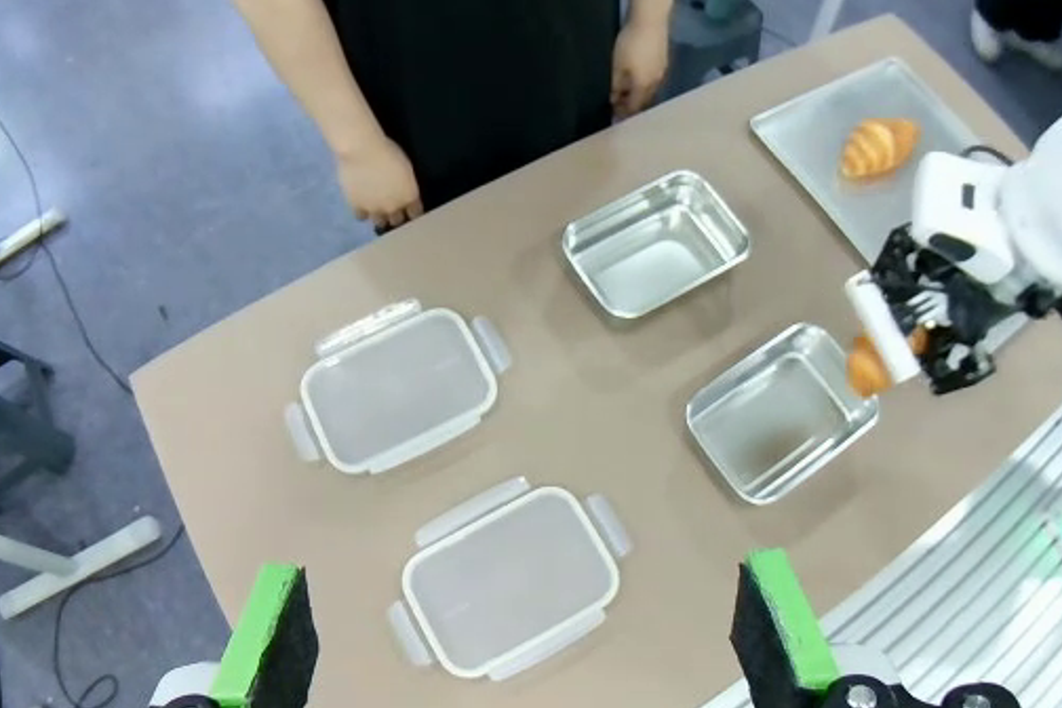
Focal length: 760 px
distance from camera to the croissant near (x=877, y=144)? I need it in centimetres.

About 85.5 cm from the camera.

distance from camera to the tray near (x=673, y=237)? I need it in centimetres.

About 85.3 cm from the camera.

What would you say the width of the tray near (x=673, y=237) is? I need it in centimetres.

About 12.4 cm, judging by the image.

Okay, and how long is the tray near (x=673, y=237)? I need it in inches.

7.2 in, roughly.

